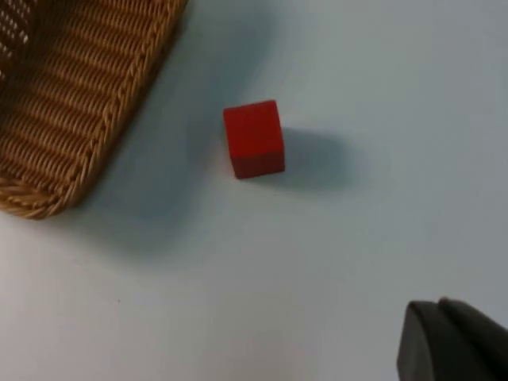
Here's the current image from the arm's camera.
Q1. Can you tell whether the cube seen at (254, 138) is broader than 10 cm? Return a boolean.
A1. false

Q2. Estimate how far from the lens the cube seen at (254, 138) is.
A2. 42.0 cm

